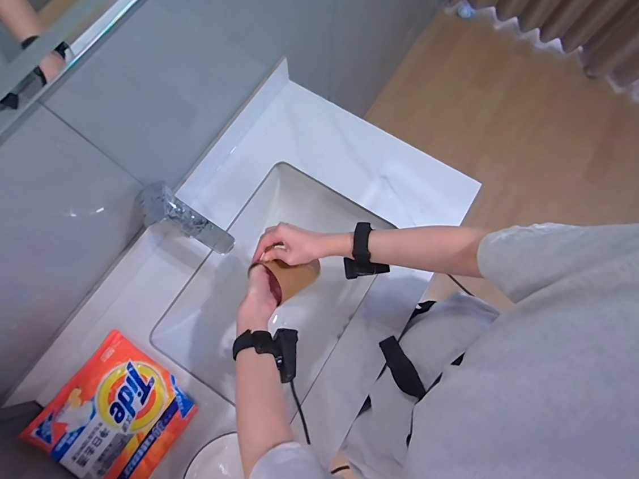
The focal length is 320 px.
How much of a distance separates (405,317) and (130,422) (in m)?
0.52

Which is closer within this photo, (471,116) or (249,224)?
(249,224)

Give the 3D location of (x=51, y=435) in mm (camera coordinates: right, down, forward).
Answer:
(-437, 321, 522)

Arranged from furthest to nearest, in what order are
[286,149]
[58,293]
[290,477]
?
[286,149]
[58,293]
[290,477]

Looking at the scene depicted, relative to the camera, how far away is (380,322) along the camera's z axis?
0.60 m

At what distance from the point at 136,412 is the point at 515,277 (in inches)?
24.54

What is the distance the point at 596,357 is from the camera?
211 mm

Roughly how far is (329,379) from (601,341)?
436 mm

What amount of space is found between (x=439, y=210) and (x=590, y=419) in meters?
0.52

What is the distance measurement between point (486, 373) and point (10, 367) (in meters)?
0.66

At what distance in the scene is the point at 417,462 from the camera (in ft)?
0.85

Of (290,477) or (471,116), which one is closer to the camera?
(290,477)

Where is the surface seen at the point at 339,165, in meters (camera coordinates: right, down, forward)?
(0.044, -0.161, 0.694)

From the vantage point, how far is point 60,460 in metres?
0.52

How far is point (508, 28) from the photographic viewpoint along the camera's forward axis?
214.0 centimetres

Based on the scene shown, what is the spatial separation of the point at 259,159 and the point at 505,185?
1888 mm

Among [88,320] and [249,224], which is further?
[249,224]

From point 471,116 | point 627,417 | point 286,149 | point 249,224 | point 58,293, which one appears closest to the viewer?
point 627,417

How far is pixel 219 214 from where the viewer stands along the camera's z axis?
67.0 cm

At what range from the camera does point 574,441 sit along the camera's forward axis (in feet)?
0.60

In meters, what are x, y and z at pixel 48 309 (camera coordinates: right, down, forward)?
(-0.430, 0.111, 0.507)

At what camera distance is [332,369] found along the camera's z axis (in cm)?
57.9

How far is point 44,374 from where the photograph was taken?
55.1 centimetres
